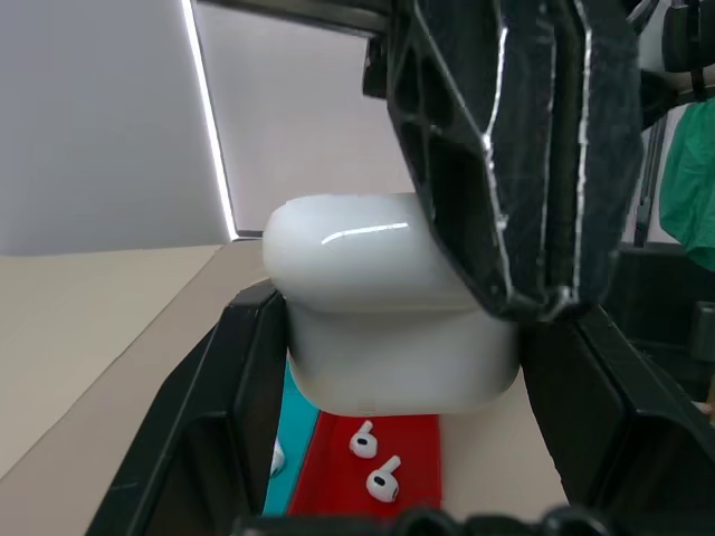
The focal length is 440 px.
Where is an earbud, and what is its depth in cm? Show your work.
Location: (383, 486)
Edges: (381, 500), (384, 463)
Apparent span = sqrt((384 - 381)**2 + (500 - 463)**2) = 37 px
Real span ~ 2.1 cm
Depth = focal length * real span / apparent span = 440 * 2.1 / 37 = 25.0 cm
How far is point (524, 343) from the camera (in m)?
0.090
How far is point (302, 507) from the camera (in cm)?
22.6
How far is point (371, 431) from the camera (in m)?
0.288
